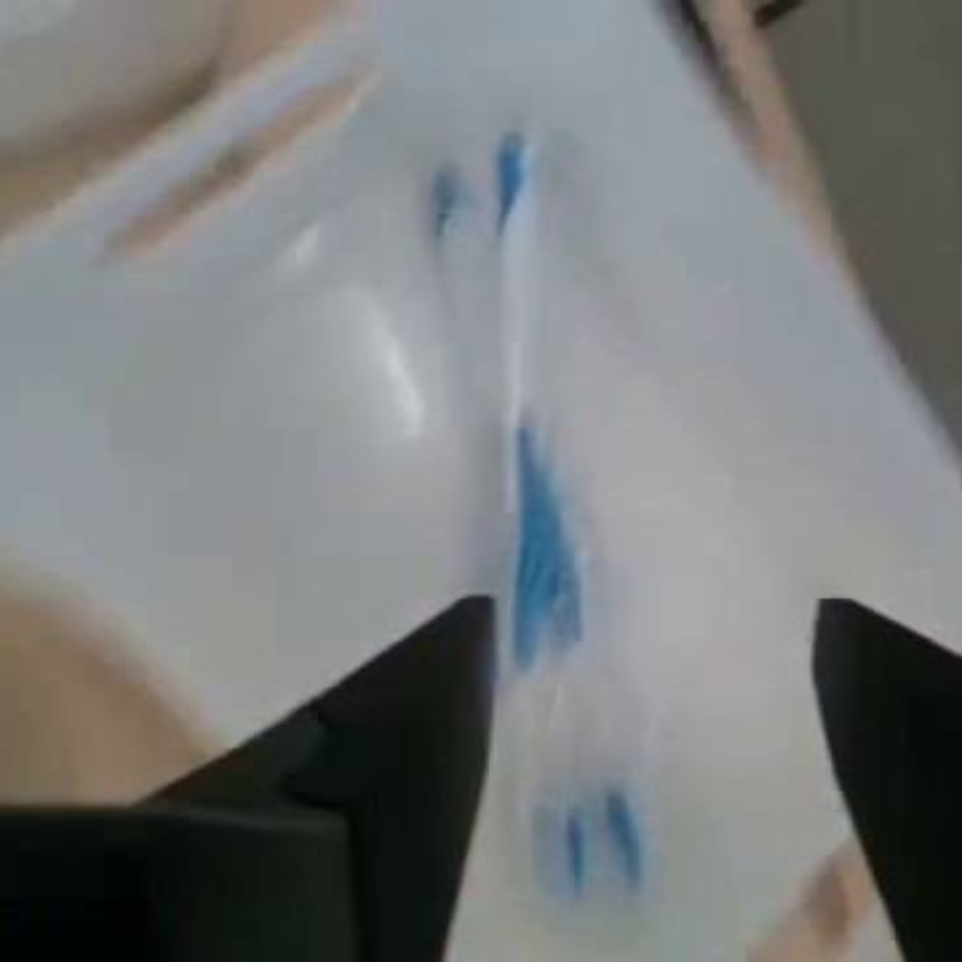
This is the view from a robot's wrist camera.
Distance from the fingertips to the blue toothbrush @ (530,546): 109mm.
